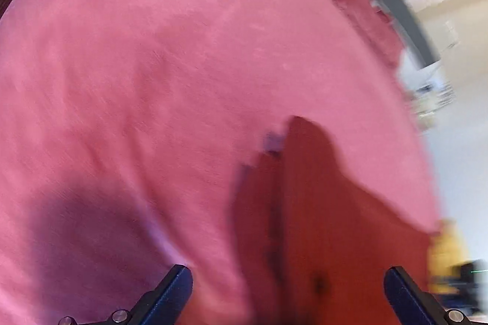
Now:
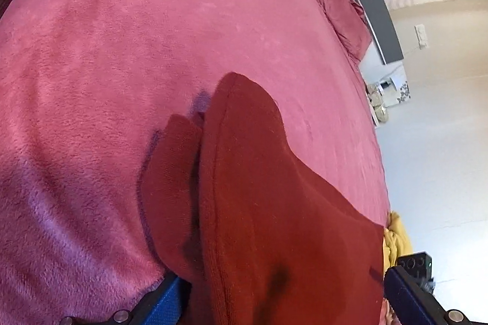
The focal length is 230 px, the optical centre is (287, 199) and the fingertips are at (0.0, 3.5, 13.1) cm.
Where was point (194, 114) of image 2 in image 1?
[268, 152]
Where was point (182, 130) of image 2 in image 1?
[262, 165]
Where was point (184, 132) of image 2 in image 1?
[264, 167]
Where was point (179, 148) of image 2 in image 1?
[261, 180]
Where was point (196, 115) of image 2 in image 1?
[270, 153]
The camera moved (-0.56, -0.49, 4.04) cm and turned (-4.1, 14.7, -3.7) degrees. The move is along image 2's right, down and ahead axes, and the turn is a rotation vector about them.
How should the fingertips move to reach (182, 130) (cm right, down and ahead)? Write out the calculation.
In image 1: (262, 165)
Lens distortion: too large to triangulate
Depth by eye ~ 11.3 cm
Right of the camera ~ -5.8 cm
Down from the camera ~ -3.8 cm
From the fingertips = (right, down, depth) - fingertips = (-5.8, -3.8, 11.3) - (0.0, 3.5, 13.1) = (-5.8, -7.3, -1.8) cm
Would the fingertips close on that exact spot? no
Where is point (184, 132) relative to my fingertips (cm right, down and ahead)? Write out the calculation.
In image 1: (264, 167)
Lens distortion: too large to triangulate
Depth by eye ~ 11.4 cm
Right of the camera ~ -5.7 cm
Down from the camera ~ -3.7 cm
From the fingertips = (right, down, depth) - fingertips = (-5.7, -3.7, 11.4) - (0.0, 3.5, 13.1) = (-5.7, -7.2, -1.7) cm
Would the fingertips close on that exact spot? no
